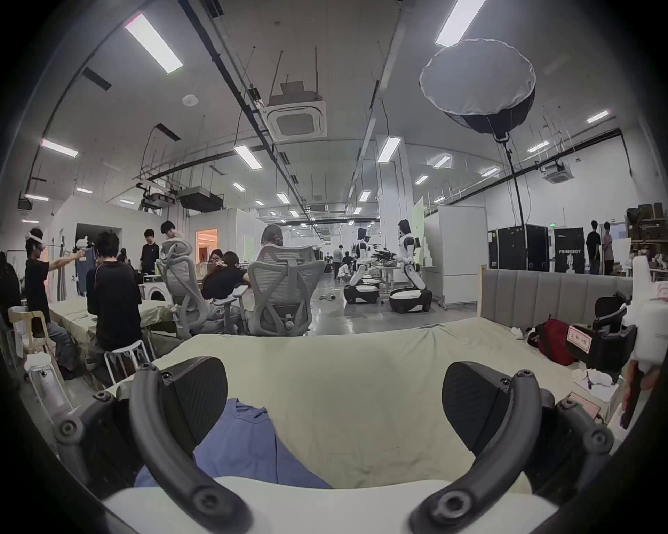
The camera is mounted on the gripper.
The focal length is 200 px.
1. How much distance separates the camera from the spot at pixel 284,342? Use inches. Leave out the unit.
41.4
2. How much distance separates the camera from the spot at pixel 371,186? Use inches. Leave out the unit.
276.1
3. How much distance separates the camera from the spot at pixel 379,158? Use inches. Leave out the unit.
171.2
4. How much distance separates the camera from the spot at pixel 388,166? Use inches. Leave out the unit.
228.0
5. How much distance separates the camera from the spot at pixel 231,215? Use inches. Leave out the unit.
247.5
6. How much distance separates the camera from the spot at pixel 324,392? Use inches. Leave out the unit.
23.5
